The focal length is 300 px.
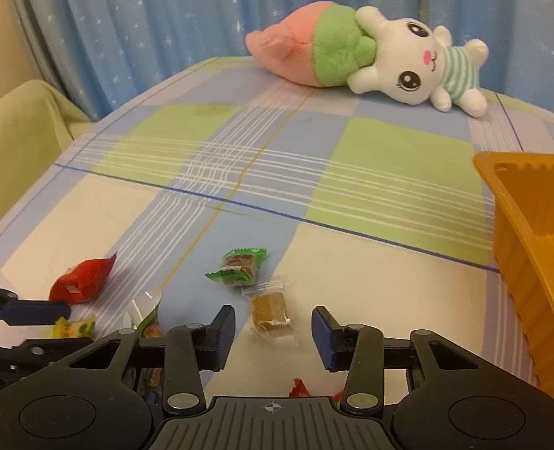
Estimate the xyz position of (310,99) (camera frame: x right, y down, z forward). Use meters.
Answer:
(0.046, -0.169, 0.386)

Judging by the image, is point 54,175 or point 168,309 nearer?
point 168,309

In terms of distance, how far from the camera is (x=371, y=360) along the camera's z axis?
2.83 inches

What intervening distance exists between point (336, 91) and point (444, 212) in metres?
0.256

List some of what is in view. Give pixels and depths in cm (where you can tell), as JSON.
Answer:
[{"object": "orange tray", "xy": [526, 219]}, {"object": "yellow candy", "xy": [73, 328], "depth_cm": 16.9}]

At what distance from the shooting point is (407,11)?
411mm

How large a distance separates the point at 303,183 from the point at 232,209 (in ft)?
0.216

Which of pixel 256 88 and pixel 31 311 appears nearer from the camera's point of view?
pixel 31 311

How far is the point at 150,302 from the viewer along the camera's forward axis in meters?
0.151

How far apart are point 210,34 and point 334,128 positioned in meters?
0.545

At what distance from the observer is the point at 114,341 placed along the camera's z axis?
0.078 metres

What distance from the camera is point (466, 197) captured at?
23.0 cm

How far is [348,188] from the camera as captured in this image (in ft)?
0.832

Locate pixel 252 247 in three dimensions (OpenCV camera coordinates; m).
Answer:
(-0.018, 0.016, 0.223)

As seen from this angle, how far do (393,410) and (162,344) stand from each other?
0.221ft

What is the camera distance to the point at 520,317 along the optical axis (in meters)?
0.144

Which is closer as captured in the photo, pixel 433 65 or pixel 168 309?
pixel 168 309

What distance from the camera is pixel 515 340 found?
141mm
